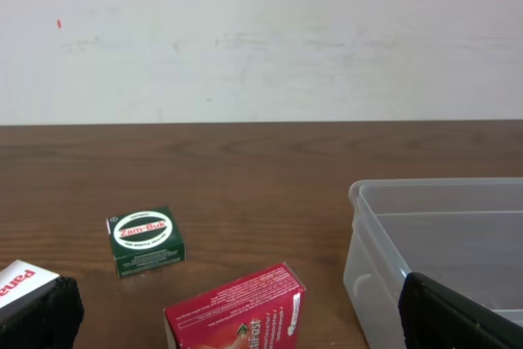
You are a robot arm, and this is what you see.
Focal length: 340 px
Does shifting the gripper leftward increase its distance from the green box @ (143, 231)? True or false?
false
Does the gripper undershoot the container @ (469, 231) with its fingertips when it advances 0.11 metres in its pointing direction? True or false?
true
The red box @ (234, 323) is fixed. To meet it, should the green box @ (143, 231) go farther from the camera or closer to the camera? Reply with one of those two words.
closer
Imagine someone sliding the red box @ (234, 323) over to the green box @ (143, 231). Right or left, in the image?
left
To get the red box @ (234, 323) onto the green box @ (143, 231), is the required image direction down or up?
up
